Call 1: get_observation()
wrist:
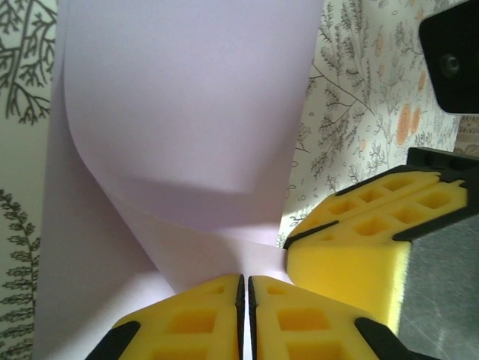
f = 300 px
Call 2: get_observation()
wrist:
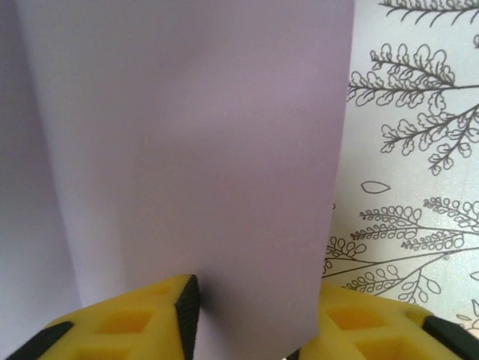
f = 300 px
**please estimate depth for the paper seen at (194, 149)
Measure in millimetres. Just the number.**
82

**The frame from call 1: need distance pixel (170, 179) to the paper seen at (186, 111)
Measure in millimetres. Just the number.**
23

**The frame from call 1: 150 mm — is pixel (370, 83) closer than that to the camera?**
No.

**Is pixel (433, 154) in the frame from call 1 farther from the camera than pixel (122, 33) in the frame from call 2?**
Yes.

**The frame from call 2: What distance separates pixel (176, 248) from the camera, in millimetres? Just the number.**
92

